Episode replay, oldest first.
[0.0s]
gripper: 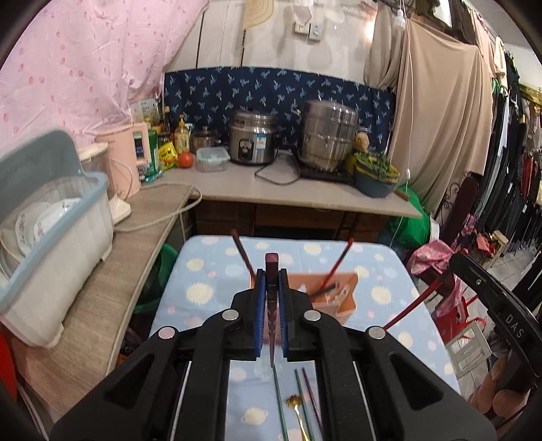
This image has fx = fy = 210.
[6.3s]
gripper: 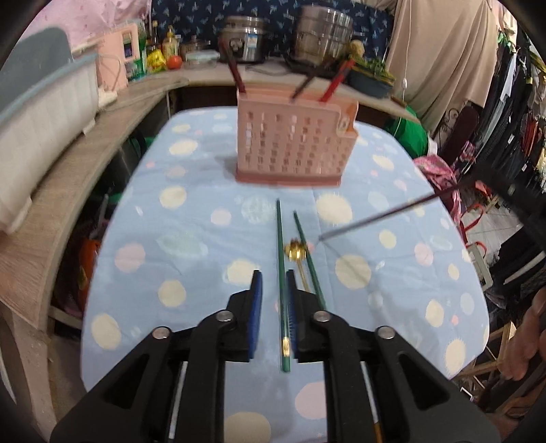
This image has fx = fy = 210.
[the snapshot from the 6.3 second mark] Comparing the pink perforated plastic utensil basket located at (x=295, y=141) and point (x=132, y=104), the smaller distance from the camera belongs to the pink perforated plastic utensil basket located at (x=295, y=141).
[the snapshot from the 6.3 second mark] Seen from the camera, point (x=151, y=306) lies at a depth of 20 centimetres.
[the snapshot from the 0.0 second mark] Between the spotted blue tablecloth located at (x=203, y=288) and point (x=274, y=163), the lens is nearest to the spotted blue tablecloth located at (x=203, y=288).
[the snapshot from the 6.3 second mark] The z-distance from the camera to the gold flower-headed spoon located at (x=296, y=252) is 27 centimetres.
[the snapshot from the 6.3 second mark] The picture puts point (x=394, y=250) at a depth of 29 centimetres.
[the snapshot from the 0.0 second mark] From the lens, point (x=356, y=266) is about 56 centimetres away.
